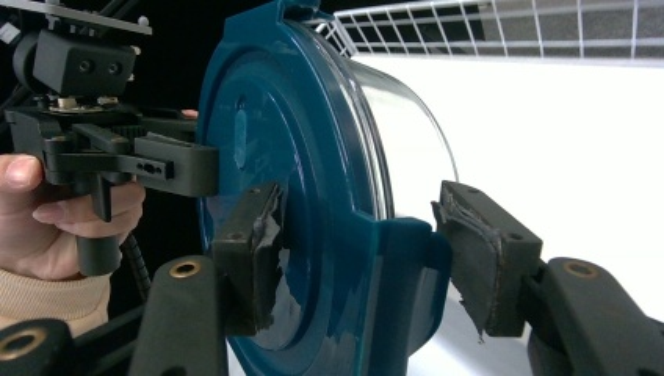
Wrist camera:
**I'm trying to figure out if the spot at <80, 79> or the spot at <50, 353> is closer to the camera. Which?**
The spot at <50, 353>

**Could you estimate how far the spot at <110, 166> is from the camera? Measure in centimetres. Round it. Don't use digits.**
Sixteen centimetres

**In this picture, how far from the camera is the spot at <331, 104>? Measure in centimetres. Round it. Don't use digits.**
Eight centimetres

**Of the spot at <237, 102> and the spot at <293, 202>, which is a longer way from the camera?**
The spot at <237, 102>

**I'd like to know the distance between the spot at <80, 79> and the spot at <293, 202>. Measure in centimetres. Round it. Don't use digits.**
Eighteen centimetres

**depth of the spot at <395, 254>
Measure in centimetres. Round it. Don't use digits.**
Seven centimetres

